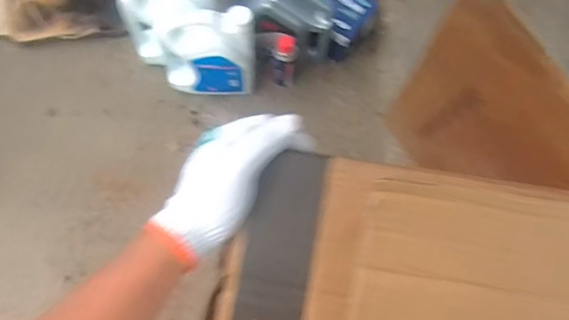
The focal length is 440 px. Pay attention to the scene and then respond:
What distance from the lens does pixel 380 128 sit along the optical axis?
3.839 ft

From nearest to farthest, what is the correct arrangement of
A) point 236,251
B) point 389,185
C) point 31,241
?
point 389,185, point 236,251, point 31,241

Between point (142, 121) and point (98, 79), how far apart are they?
0.181 metres

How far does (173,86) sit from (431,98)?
2.330ft

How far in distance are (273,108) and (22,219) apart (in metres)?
0.704

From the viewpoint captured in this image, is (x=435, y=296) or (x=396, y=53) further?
(x=396, y=53)

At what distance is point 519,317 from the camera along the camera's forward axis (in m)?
0.345

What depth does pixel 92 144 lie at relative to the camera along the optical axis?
1.161 meters

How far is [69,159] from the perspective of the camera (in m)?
1.146

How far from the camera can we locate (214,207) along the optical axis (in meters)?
0.348

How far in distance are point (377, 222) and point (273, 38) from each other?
2.774 feet

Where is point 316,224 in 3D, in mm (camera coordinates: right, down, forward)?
(27, 54, 368)

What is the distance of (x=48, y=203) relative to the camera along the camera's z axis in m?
1.113

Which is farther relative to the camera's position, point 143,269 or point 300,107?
point 300,107

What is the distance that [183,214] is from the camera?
1.166 ft

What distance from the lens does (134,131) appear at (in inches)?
46.28

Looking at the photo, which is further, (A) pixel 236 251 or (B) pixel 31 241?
(B) pixel 31 241

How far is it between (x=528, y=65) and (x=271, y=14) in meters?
0.731

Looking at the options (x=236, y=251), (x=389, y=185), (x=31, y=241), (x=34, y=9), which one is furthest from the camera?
(x=34, y=9)

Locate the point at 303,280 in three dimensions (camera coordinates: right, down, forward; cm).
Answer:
(1.6, 10.0, 36.4)

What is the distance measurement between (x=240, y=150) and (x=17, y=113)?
3.527 ft

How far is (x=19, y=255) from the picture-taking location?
3.547 ft

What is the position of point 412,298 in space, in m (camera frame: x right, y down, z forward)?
(0.098, 0.106, 0.338)
